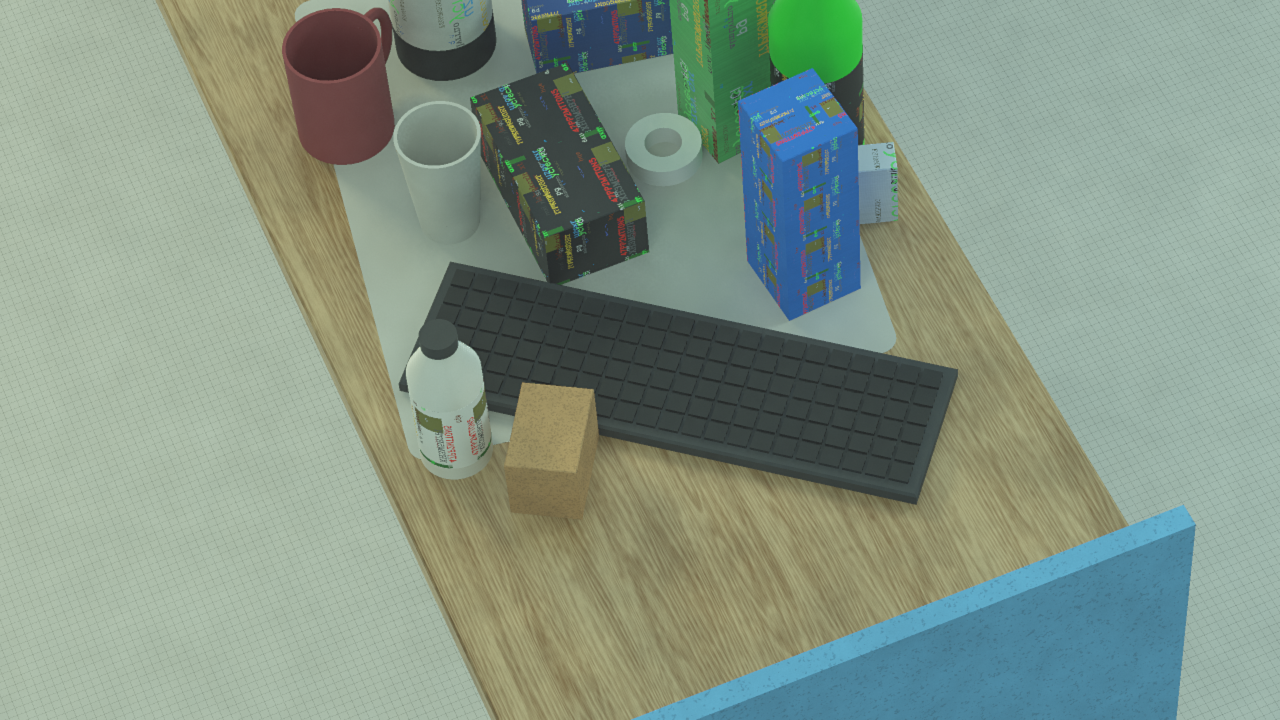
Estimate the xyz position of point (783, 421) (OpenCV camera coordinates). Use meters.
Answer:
(0.115, 0.049, 3.149)

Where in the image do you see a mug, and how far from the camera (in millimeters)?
(340, 83), 3272 millimeters

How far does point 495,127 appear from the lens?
3.28 metres

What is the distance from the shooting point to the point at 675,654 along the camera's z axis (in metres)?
3.04

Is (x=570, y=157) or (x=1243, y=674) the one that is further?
(x=1243, y=674)

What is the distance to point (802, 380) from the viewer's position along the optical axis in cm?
317.5

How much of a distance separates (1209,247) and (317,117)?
4.306ft

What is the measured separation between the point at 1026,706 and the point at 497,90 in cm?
69.0

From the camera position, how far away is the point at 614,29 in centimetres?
336.7

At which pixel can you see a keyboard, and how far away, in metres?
[705, 382], 3.176 metres

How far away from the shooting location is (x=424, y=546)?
3.12 m

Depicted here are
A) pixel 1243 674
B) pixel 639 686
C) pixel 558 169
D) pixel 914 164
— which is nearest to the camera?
pixel 639 686

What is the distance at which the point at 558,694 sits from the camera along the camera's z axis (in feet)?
9.94

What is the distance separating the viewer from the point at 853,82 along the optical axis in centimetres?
320.2

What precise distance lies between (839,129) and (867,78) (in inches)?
54.10

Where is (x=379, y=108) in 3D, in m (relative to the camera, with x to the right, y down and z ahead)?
(-0.220, -0.212, 3.325)

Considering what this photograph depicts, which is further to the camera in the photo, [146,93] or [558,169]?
[146,93]

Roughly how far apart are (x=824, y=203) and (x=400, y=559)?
1089mm

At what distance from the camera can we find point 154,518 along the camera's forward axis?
4139 millimetres
